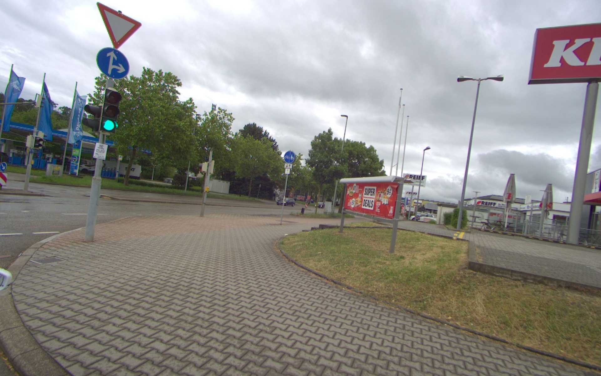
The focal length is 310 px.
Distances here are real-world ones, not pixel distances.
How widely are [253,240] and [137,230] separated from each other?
3.22m

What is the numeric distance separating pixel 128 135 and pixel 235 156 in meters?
16.3

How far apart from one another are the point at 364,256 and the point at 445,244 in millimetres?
2975

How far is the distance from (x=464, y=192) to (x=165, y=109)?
28.9 meters

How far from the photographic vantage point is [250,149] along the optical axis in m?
53.7

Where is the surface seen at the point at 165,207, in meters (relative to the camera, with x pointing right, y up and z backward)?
(-8.15, -0.66, -18.47)

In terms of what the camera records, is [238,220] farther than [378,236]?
Yes

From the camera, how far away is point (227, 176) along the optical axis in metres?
75.5

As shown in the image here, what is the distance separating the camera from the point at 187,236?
822 cm

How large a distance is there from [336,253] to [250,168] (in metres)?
48.8

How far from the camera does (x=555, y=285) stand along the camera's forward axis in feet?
14.8

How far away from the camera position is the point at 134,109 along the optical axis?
3533 centimetres

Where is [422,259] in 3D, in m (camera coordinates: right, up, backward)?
(2.51, -1.26, -6.42)

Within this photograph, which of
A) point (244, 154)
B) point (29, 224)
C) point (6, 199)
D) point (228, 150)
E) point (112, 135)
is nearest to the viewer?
point (112, 135)

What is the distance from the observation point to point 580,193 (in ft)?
55.9

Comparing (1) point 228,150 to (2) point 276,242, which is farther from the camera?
(1) point 228,150

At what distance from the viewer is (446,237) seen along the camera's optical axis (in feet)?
32.1

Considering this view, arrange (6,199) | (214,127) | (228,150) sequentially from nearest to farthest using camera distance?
(6,199), (214,127), (228,150)

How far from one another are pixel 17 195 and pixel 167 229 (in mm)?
10979

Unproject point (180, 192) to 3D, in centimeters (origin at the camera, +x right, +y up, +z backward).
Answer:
(-1561, 46, -3976)

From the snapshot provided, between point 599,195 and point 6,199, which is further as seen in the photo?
point 599,195

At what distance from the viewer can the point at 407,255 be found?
6.76 meters

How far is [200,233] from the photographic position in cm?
907
